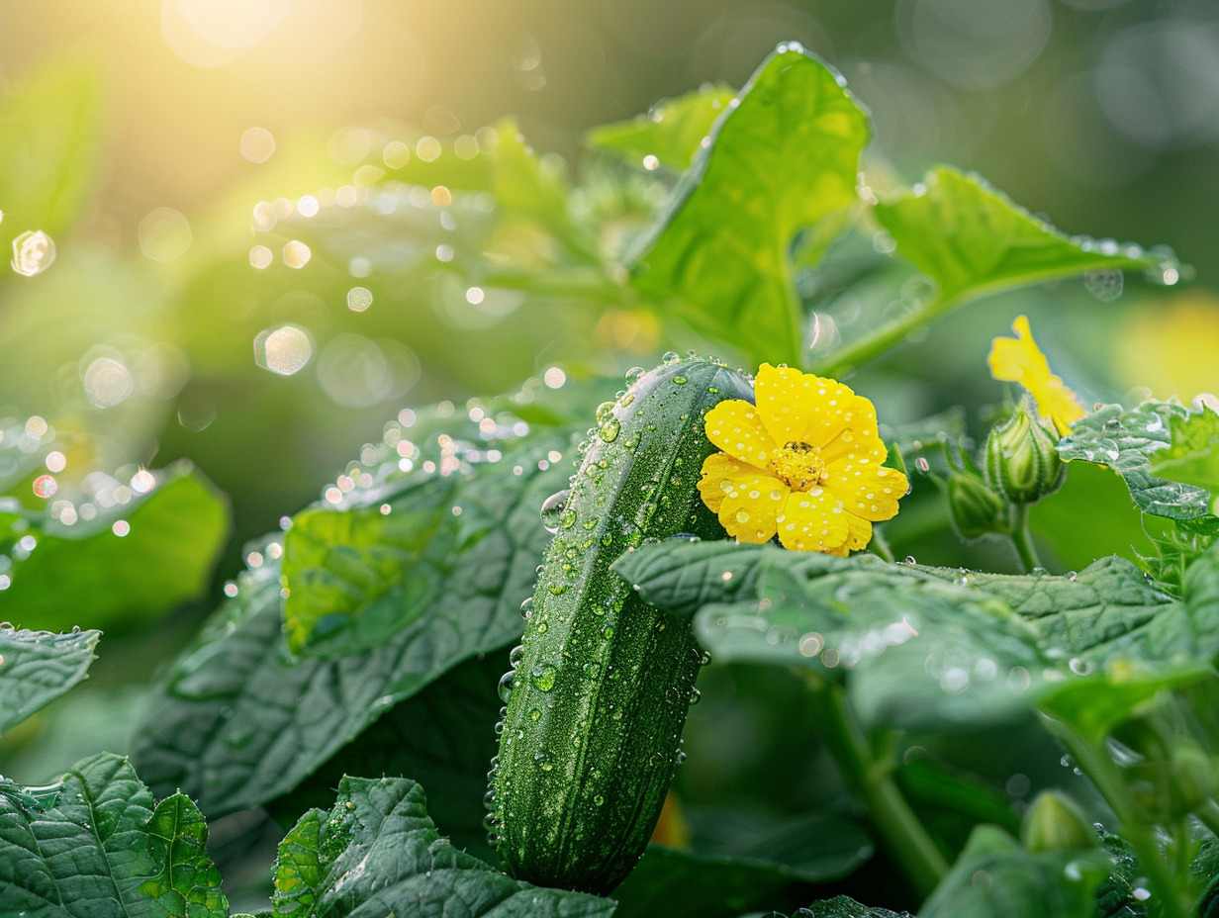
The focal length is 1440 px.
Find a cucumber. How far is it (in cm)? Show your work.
Pixel: (608, 643)
Edges: (552, 884), (673, 357)
Size in pixels = sqrt((673 - 552)**2 + (884 - 357)**2) = 541 px
Real size ~ 10.4 cm
Distance from the camera = focal length * real size / size in pixels = 1440 * 10.4 / 541 = 27.7 cm
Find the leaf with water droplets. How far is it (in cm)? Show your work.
Pixel: (360, 678)
Edges: (151, 784), (565, 481)
Size in pixels = sqrt((565 - 151)**2 + (784 - 481)**2) = 513 px
Real size ~ 11.8 cm
Distance from the camera = focal length * real size / size in pixels = 1440 * 11.8 / 513 = 33.1 cm
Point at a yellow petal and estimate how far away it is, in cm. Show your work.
Pixel: (809, 408)
Edges: (755, 392), (876, 424)
Size in pixels = sqrt((876 - 755)**2 + (424 - 392)**2) = 125 px
Real size ~ 2.5 cm
Distance from the camera = focal length * real size / size in pixels = 1440 * 2.5 / 125 = 28.8 cm
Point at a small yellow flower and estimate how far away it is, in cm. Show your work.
Pixel: (798, 466)
Edges: (705, 422), (896, 507)
Size in pixels = sqrt((896 - 705)**2 + (507 - 422)**2) = 209 px
Real size ~ 4.1 cm
Distance from the camera = focal length * real size / size in pixels = 1440 * 4.1 / 209 = 28.2 cm
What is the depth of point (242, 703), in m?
0.337
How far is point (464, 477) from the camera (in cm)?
34.2
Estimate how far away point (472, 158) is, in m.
0.450
